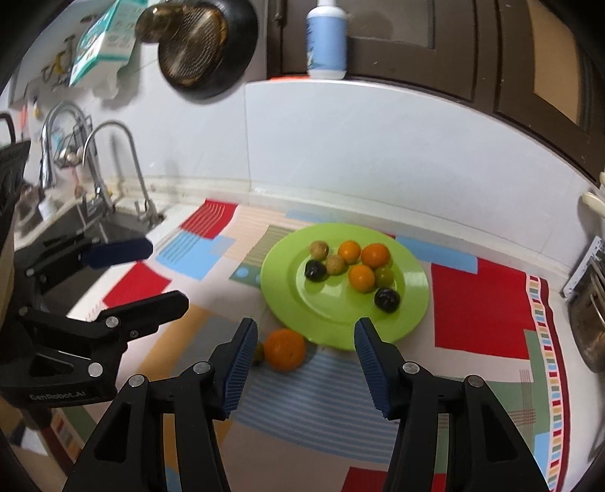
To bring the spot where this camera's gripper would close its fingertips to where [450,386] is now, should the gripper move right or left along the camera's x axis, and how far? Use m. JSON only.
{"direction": "right", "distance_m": 0.053}

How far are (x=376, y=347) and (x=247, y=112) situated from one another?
15.40 inches

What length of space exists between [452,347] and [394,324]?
3.43 inches

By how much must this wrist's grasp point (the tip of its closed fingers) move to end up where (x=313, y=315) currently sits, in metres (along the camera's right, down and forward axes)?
(0.008, 0.025, 0.127)

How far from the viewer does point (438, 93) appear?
0.26m

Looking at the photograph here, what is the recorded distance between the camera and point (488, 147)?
0.23 metres

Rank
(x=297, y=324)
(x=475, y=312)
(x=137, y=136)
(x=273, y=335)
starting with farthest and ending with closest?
(x=137, y=136) > (x=475, y=312) > (x=297, y=324) > (x=273, y=335)

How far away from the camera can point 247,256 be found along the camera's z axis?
34.4cm

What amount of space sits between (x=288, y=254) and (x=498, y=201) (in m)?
0.35

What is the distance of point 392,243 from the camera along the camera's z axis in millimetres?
345

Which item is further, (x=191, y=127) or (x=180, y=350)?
(x=191, y=127)

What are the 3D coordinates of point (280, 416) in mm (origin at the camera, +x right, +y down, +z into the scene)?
(-23, 143, 179)

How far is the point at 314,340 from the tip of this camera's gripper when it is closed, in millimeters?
103

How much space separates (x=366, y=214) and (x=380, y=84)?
0.703 feet

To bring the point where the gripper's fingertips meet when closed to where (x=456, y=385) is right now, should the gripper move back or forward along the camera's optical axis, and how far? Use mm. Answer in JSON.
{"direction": "back", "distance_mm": 64}

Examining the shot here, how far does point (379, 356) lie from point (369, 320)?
2.9 centimetres

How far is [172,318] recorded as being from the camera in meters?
0.11

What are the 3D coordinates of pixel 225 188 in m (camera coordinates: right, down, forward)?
(-0.162, -0.145, 0.435)

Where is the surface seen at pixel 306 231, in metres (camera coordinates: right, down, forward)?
(0.000, -0.046, 0.361)

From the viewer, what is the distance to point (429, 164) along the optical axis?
0.29m

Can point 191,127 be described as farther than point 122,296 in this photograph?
Yes

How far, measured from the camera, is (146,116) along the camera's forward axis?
0.37 m

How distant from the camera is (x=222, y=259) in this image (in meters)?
0.34

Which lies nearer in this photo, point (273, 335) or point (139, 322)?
point (139, 322)

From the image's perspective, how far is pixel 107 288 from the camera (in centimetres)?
27.6

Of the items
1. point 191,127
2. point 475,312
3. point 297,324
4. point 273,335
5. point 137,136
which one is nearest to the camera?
point 273,335

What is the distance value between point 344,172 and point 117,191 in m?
0.72
